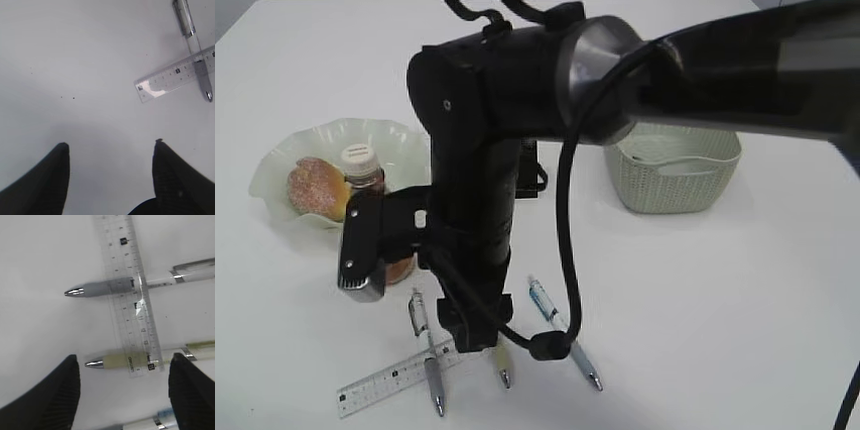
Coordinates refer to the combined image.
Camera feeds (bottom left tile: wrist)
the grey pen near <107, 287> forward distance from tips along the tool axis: 7.0 centimeters
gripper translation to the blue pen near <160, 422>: Right: 3.4 centimeters, down: 10.1 centimeters, forward: 4.3 centimeters
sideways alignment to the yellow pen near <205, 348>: Right: 7.2 centimeters
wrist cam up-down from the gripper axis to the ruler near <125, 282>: Up: 2.3 centimeters
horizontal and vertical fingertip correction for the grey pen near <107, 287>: Left: 1.2 centimeters, up: 2.0 centimeters
